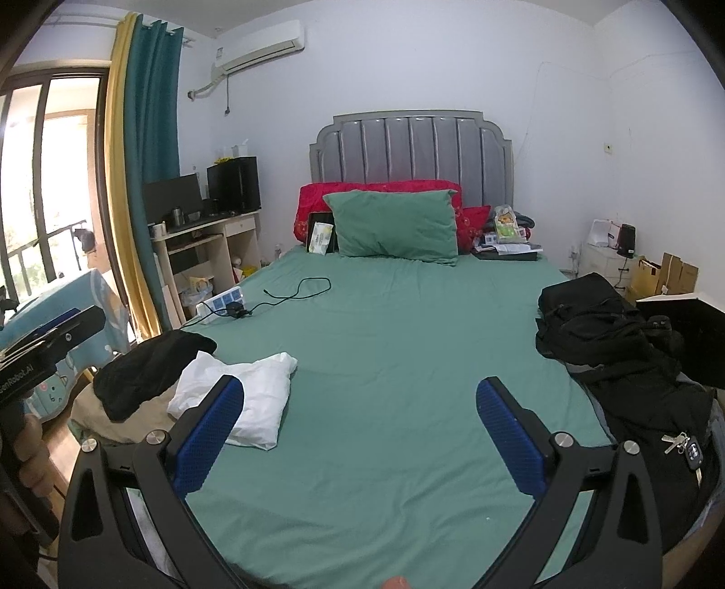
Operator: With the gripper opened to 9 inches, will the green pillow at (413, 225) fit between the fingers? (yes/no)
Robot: no
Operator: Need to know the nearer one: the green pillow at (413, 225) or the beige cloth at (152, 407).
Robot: beige cloth
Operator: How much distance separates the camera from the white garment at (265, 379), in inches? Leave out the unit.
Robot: 20
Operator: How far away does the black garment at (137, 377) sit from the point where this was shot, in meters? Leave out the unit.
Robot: 0.46
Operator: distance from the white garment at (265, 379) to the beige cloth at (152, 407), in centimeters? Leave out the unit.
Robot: 25
